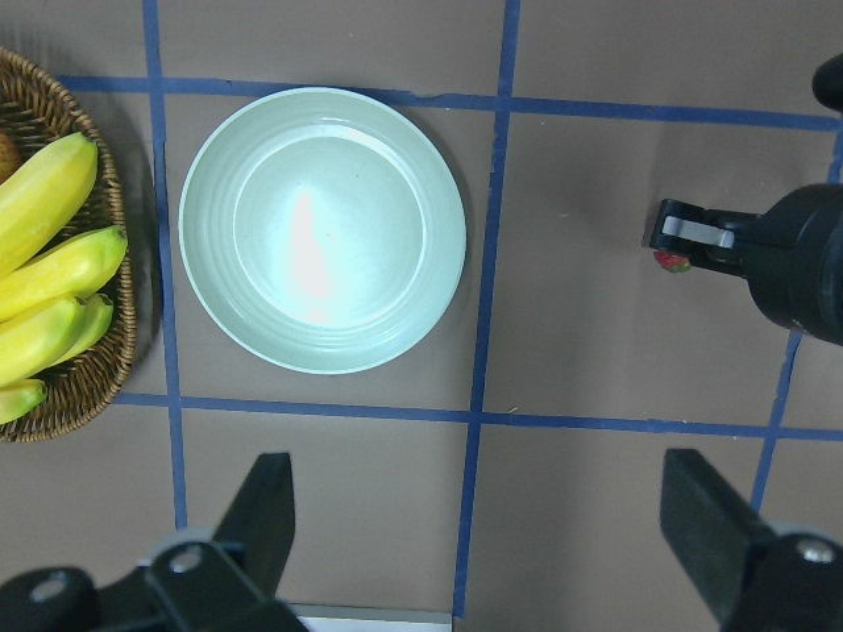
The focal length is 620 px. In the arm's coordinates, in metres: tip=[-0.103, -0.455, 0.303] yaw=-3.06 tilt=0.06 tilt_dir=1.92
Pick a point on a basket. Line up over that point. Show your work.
Basket: at (40, 111)
Going straight down, the gripper lands at: (451, 264)
Error right in the image: about -0.275 m
Error up in the image: about 0.109 m
Image right, in the arm's axes = (cos(yaw), sin(yaw)) = (cos(-3.06), sin(-3.06)) = (-0.997, -0.082)
Image up, in the arm's axes = (-sin(yaw), cos(yaw)) = (0.082, -0.997)
Move = error right * image right + error up * image up = -0.275 * (-0.997, -0.082) + 0.109 * (0.082, -0.997) = (0.283, -0.086) m
Target = tip + move = (-0.103, -0.455) + (0.283, -0.086) = (0.180, -0.541) m
Distance to move = sqrt(0.283^2 + (-0.086)^2) = 0.296 m
Lined up already (within 0.02 m)? 0.296 >= 0.02, so no
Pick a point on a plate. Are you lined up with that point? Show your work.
Plate: at (323, 217)
Going straight down, the gripper lands at: (451, 264)
Error right in the image: about -0.091 m
Error up in the image: about 0.033 m
Image right, in the arm's axes = (cos(yaw), sin(yaw)) = (cos(-3.06), sin(-3.06)) = (-0.997, -0.082)
Image up, in the arm's axes = (-sin(yaw), cos(yaw)) = (0.082, -0.997)
Move = error right * image right + error up * image up = -0.091 * (-0.997, -0.082) + 0.033 * (0.082, -0.997) = (0.093, -0.025) m
Target = tip + move = (-0.103, -0.455) + (0.093, -0.025) = (-0.010, -0.480) m
Distance to move = sqrt(0.093^2 + (-0.025)^2) = 0.096 m
Lined up (within 0.02 m)? 0.096 >= 0.02, so no
